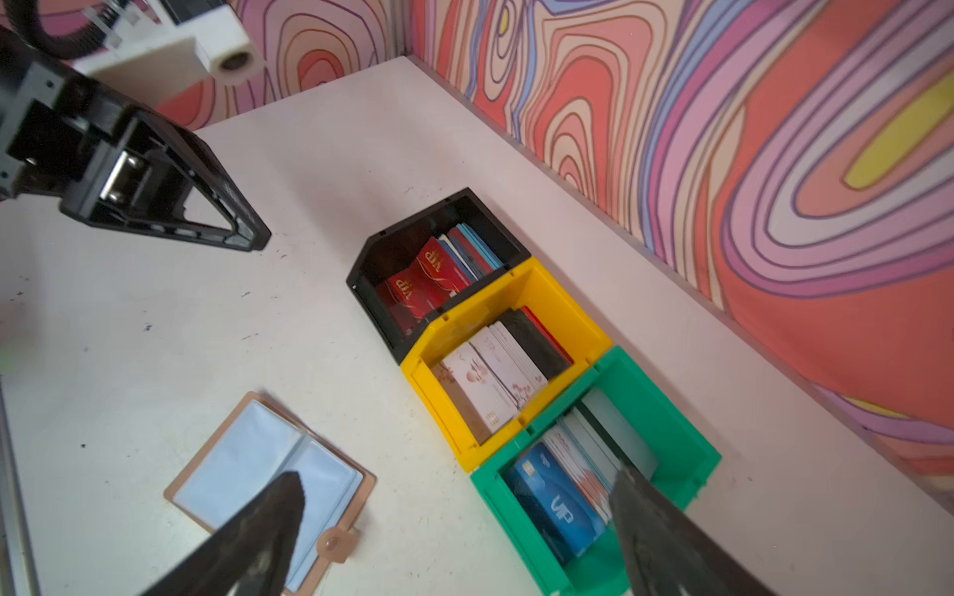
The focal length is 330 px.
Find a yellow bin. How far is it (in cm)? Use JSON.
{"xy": [528, 286], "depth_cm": 39.3}
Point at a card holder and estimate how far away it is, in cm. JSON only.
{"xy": [286, 441], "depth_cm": 33.3}
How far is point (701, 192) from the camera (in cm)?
43.6
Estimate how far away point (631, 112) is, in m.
0.457
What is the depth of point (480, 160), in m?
0.566
